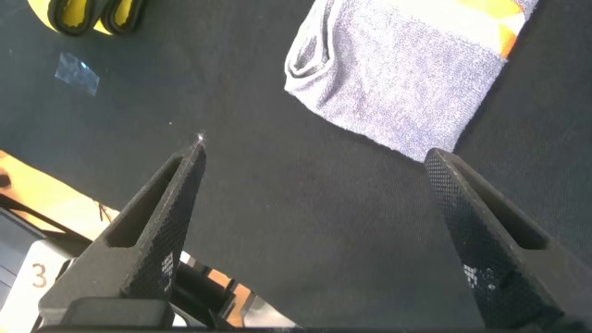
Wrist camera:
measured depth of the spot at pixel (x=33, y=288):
40cm
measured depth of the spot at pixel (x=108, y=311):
7cm
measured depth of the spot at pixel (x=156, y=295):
9cm
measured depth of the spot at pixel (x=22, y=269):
41cm
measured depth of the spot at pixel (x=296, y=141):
32cm
